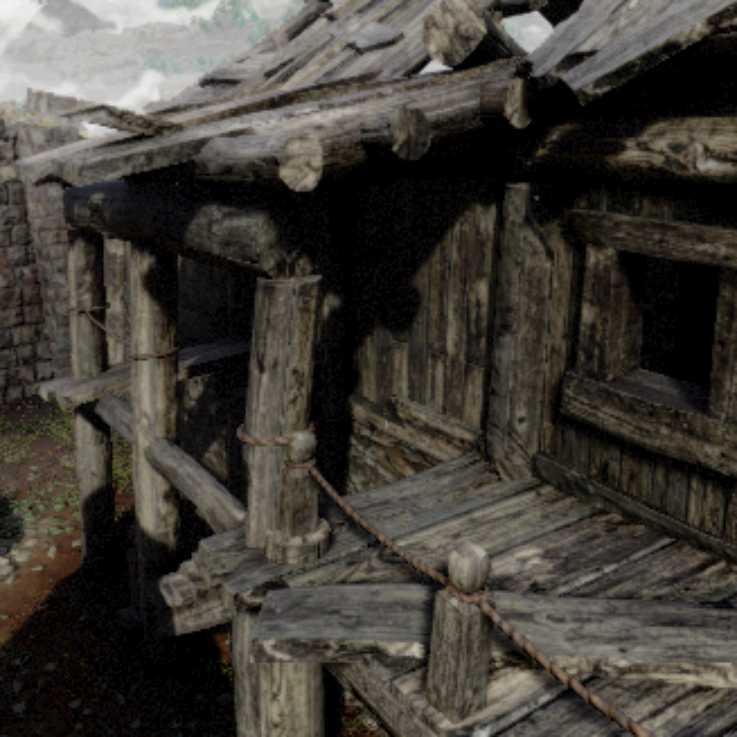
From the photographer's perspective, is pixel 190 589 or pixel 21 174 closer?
pixel 21 174

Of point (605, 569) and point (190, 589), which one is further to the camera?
point (190, 589)

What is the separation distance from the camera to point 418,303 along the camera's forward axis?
6.69 m

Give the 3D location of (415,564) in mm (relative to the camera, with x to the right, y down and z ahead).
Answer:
(211, 969, 3718)

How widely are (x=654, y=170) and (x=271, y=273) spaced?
2.47m

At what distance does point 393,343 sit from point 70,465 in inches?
312

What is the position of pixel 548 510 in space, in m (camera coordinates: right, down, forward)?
(1.23, 0.99, 5.38)

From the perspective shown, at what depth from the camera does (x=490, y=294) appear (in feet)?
19.7

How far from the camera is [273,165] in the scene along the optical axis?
12.6 ft

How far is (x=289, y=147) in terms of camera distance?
382 centimetres

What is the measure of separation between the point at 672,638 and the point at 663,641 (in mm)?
50

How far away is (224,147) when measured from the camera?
435 centimetres

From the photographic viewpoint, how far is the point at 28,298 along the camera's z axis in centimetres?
1609

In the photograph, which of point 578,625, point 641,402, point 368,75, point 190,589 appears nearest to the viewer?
point 578,625

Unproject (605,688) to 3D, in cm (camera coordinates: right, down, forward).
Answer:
(110, 152, 372)

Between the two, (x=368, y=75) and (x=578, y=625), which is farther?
(x=368, y=75)

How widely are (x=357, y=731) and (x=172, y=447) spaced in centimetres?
302

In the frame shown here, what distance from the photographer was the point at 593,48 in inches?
180

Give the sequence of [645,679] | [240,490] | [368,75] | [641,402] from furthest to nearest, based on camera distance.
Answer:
[240,490], [368,75], [641,402], [645,679]

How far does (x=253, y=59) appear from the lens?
36.6 ft

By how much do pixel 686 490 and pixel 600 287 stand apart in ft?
4.67

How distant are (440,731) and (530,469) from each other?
2.72 metres

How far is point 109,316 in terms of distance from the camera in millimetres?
13514
